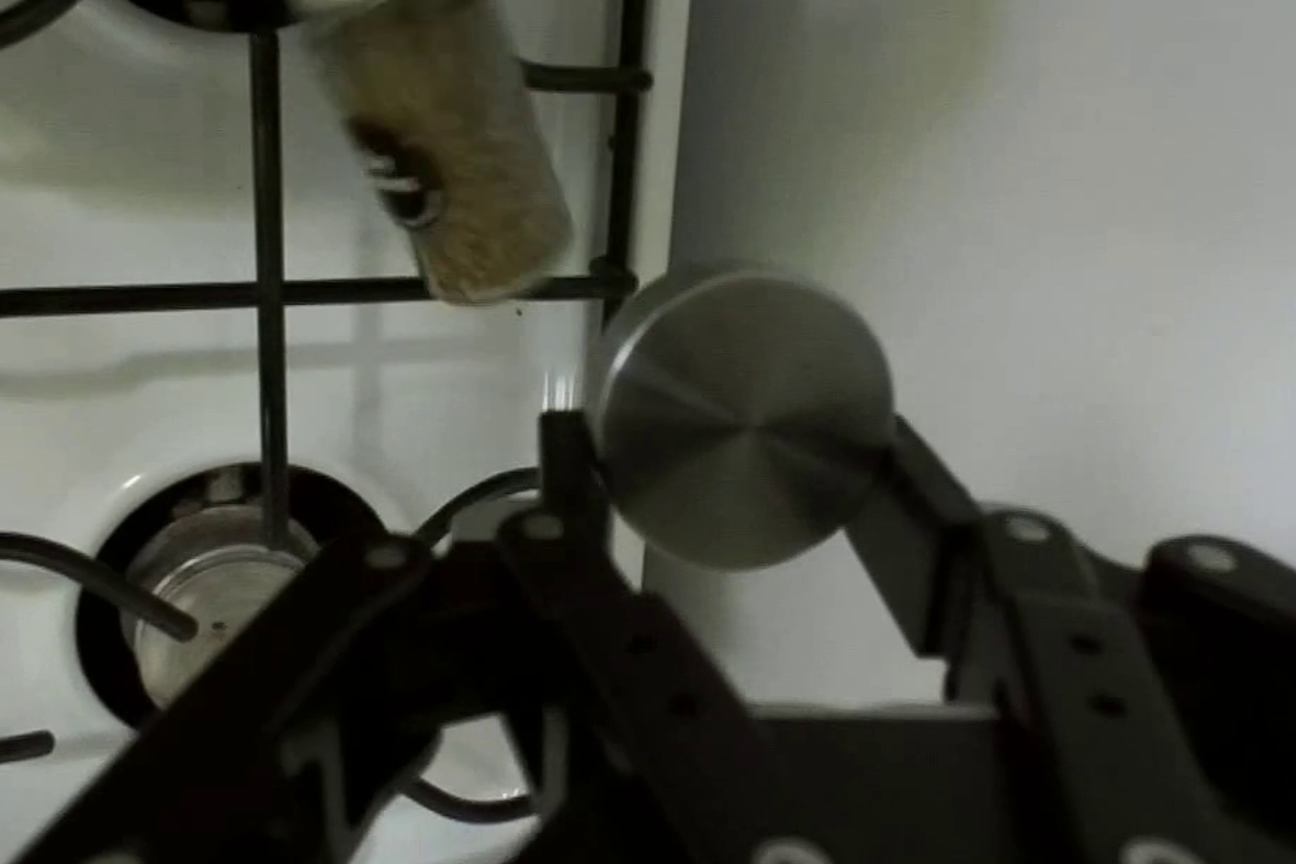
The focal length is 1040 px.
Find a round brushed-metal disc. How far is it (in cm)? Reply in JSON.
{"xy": [747, 412], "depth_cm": 15.1}
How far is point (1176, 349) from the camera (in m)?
0.244
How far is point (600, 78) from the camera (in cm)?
28.8
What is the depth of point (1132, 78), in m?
0.244
